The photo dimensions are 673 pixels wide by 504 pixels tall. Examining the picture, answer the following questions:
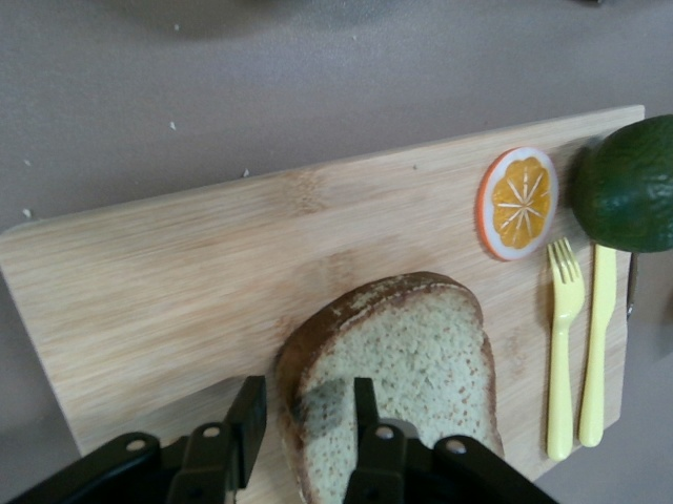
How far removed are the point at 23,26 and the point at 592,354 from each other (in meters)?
0.331

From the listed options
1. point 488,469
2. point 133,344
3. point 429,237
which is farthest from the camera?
point 429,237

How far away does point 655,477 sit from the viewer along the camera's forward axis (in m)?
0.411

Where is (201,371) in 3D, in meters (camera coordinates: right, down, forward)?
(-0.052, 0.044, 0.153)

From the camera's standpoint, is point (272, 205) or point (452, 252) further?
point (452, 252)

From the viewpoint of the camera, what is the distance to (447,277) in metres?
0.193

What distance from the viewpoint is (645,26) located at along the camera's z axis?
25.4cm

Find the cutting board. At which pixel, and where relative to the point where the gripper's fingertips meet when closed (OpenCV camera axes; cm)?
[190, 285], offset (-4.2, -4.9, -1.9)

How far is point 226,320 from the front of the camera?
153mm

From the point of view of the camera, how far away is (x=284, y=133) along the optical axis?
163 mm

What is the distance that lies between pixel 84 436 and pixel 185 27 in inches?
5.74

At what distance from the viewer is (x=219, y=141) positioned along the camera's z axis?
0.500 feet

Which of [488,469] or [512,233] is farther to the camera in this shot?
[512,233]

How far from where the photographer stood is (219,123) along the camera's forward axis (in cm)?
15.1

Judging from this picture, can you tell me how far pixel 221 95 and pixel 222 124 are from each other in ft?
0.034

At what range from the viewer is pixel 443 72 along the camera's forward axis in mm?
192

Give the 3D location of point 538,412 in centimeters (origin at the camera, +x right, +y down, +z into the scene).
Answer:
(12.9, 10.3, 26.1)

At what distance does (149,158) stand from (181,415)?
0.096m
